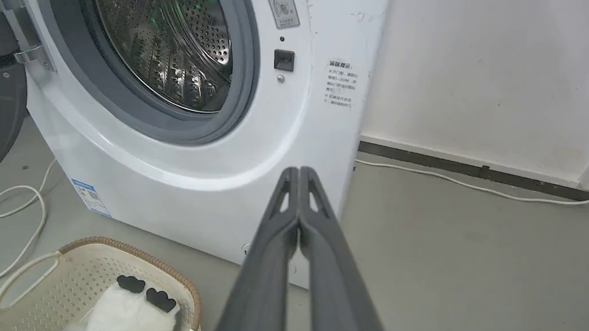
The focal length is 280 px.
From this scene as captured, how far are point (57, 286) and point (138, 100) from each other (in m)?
0.358

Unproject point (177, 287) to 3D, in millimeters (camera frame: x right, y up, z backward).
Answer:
(-193, -201, -458)

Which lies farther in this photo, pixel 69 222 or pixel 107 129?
pixel 69 222

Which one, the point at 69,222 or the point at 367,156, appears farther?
the point at 367,156

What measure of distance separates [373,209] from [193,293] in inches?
20.16

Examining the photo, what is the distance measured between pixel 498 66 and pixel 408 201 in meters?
0.411

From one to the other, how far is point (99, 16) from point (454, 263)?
0.870 m

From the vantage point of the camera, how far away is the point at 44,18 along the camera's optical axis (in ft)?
1.248

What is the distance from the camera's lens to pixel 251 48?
30.8cm

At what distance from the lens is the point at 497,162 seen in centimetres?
82.0

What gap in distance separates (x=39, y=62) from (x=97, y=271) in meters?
0.388

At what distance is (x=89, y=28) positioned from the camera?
0.433 meters

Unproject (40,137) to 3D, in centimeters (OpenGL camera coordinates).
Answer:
(-90.8, 9.8, -95.8)

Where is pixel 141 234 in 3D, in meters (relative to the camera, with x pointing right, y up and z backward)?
(-0.373, -0.169, -0.677)

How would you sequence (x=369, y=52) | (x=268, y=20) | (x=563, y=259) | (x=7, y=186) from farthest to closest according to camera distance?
(x=7, y=186) → (x=563, y=259) → (x=268, y=20) → (x=369, y=52)

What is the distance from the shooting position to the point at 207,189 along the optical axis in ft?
1.529

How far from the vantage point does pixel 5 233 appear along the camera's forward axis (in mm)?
664

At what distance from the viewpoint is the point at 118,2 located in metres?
0.414

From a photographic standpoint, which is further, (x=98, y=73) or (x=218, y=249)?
(x=218, y=249)

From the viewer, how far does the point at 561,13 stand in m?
0.579

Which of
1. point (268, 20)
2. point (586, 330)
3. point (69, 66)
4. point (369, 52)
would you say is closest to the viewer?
point (369, 52)

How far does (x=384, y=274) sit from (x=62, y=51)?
73.4cm

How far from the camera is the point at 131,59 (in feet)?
1.567
